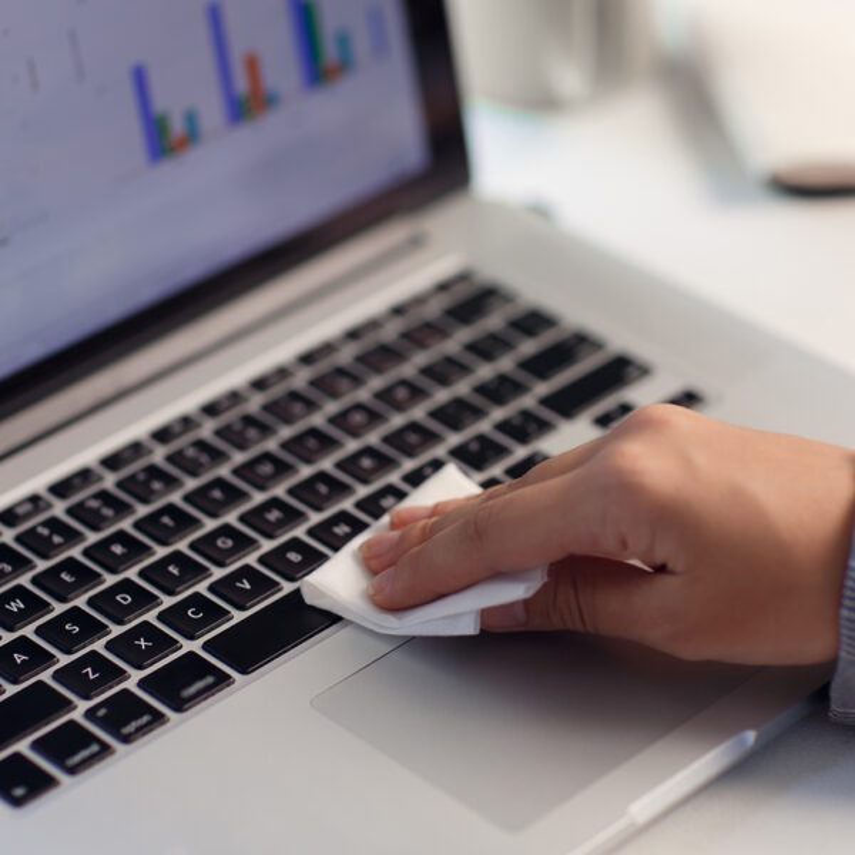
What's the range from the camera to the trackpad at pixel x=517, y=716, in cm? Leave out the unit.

64.3

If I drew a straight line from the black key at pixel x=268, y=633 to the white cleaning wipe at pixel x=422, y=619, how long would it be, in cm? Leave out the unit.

4.6

